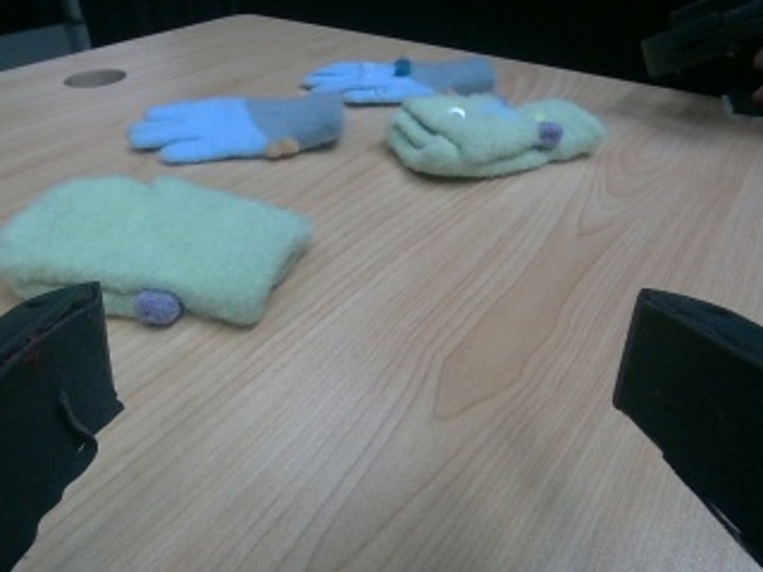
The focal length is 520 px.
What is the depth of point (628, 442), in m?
0.147
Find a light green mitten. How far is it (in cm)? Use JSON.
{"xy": [189, 246], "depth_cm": 19.8}
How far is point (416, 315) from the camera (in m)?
0.190
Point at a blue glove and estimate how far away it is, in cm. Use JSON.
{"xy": [220, 127], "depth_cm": 31.0}
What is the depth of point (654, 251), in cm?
22.0
